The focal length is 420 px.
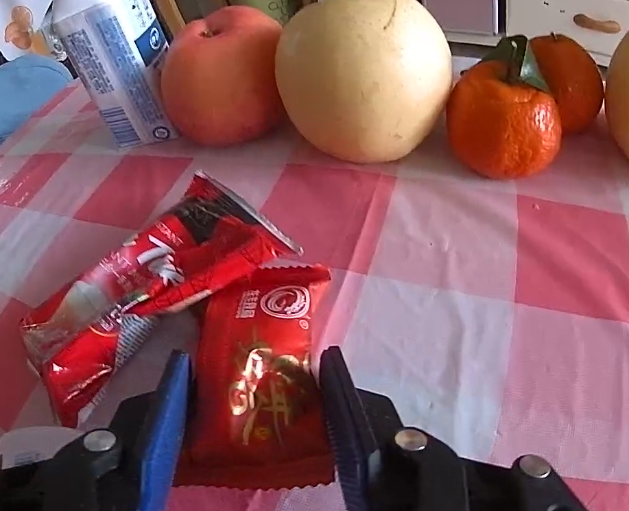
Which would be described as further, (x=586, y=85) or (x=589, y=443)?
(x=586, y=85)

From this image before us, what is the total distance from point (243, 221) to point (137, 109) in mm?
122

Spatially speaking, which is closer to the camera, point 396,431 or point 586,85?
point 396,431

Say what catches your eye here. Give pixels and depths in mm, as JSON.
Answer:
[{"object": "red apple", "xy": [221, 81], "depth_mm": 183}, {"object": "small red packet", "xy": [263, 363], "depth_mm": 109}, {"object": "white bottle", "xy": [105, 47], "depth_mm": 183}, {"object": "long red wrapper", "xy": [153, 287], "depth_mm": 129}]

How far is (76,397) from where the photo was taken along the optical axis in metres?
0.109

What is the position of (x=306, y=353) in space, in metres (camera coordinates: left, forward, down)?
(0.002, 0.113, 0.027)

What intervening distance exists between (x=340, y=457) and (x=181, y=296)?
0.072m

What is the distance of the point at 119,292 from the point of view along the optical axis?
13.8 centimetres

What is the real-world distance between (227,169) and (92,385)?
0.426ft

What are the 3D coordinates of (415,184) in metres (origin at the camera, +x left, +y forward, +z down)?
(-0.045, 0.179, -0.031)

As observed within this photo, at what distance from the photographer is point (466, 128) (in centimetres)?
16.2

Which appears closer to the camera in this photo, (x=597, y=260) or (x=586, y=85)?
(x=597, y=260)

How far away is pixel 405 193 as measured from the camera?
6.95 inches

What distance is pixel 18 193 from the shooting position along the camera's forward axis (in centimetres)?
23.9

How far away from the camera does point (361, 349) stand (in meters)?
0.135

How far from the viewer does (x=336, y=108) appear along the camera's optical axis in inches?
6.42

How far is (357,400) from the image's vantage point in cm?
9.0
